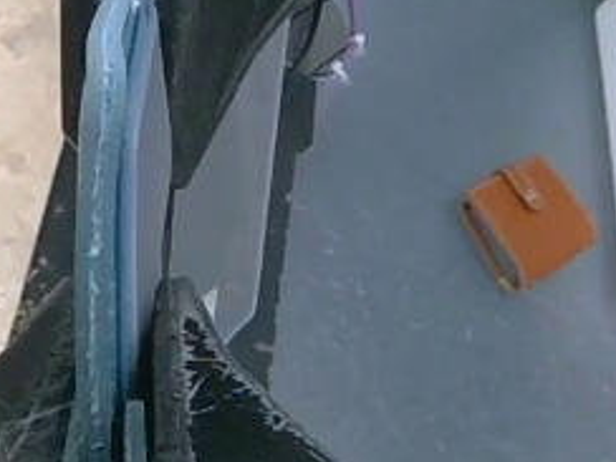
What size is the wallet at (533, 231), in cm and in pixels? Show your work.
Real size ≈ 7.9 cm
Endpoints: (495, 175), (558, 269)
Size in the image = √((558 - 495)² + (269 - 175)²) = 113 px
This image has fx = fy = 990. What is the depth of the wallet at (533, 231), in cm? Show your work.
Depth = focal length × real size / size in the image = 990 × 7.9 / 113 = 69.2 cm
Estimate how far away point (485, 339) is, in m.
0.654
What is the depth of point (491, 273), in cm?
68.6
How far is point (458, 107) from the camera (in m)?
0.758
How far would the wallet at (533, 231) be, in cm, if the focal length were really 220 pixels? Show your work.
Depth = focal length × real size / size in the image = 220 × 7.9 / 113 = 15.4 cm
